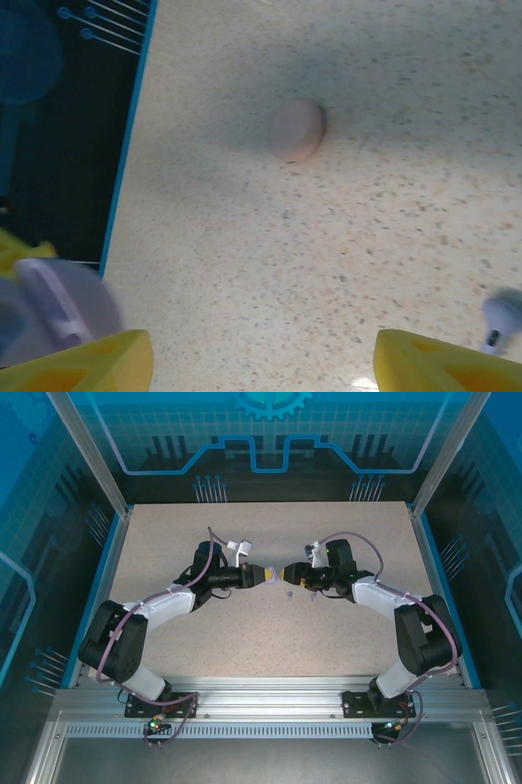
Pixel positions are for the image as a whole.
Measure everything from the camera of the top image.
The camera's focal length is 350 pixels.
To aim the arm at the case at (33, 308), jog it 7 cm left and 0 cm up.
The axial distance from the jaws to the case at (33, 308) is 1 cm.
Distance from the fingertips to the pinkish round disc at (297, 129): 19 cm.
